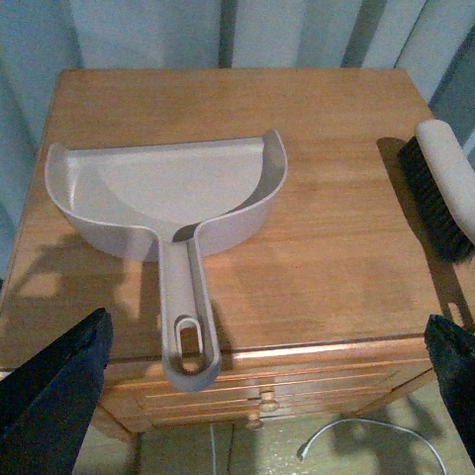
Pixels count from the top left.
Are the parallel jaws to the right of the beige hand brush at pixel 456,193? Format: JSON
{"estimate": false}

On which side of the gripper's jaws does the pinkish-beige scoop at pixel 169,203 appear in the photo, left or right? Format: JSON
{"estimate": "left"}

